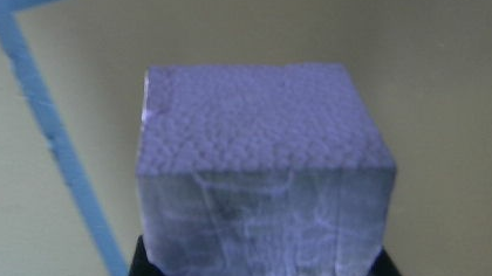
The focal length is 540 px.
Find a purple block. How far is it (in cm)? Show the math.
Location: (265, 166)
Edge pixels: (142, 207), (387, 204)
Apparent size = √((387 − 142)² + (207 − 204)²) = 245 px
Real size ≈ 5.6 cm
Distance from the camera = focal length × real size ÷ apparent size = 540 × 5.6 ÷ 245 = 12.3 cm
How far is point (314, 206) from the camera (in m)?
0.123
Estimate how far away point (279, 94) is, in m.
0.144
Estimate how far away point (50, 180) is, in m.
0.236
